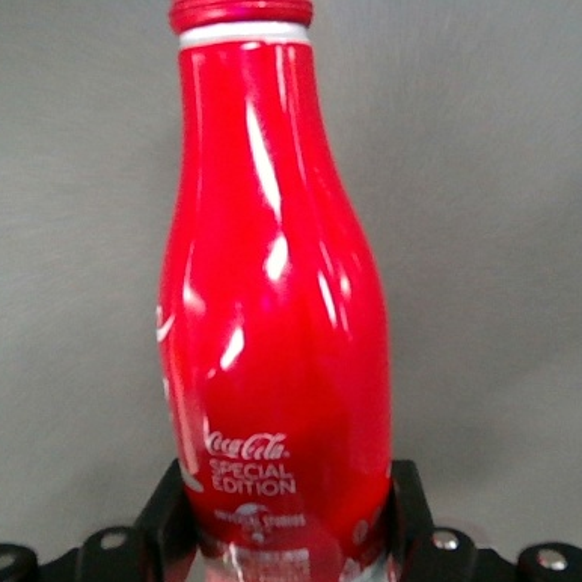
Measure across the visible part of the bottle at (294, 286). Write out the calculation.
Actual size ≈ 4.4 cm
Edge pixels: (160, 292), (378, 283)
Apparent size = √((378 − 160)² + (292 − 283)²) = 218 px
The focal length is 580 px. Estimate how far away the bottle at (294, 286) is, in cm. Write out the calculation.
Depth = focal length × actual size / apparent size = 580 × 4.4 / 218 = 11.7 cm
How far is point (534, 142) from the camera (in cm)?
19.9
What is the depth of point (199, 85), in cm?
10.6
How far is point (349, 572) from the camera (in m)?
0.127
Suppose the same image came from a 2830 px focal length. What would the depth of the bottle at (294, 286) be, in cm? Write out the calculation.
Depth = focal length × actual size / apparent size = 2830 × 4.4 / 218 = 57.1 cm
